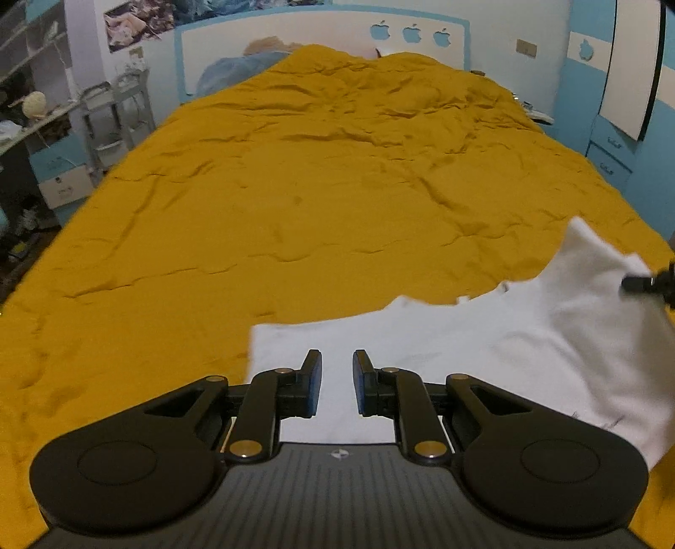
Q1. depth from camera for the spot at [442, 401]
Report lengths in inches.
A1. The depth is 3.6 in.

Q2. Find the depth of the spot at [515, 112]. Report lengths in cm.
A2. Somewhere near 105.6 cm.

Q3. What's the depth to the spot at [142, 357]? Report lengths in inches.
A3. I'd estimate 11.5 in.

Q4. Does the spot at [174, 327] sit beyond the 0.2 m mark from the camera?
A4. yes

